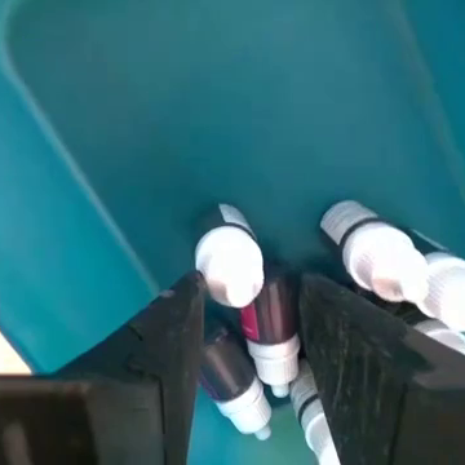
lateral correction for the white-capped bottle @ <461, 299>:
Right
